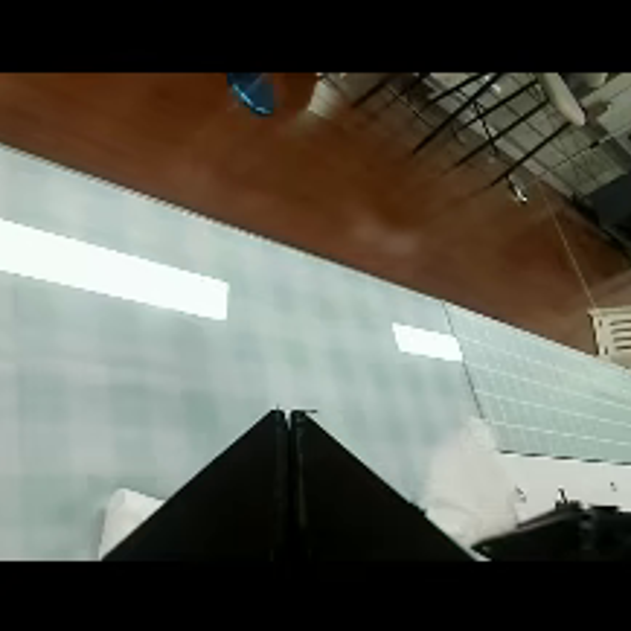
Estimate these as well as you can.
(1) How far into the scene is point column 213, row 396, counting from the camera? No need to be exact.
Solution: The camera is 0.66 m from point column 213, row 396.
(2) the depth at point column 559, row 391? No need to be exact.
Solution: Estimated at 1.33 m.
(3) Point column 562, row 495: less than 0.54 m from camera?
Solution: No.
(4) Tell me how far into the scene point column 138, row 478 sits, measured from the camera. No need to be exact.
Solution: Approximately 0.56 m.
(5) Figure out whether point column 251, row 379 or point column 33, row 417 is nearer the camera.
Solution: Should be point column 33, row 417.
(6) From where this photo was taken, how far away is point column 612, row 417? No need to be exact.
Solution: 1.48 m.
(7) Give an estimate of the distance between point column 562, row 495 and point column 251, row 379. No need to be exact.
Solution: I get 0.65 m.
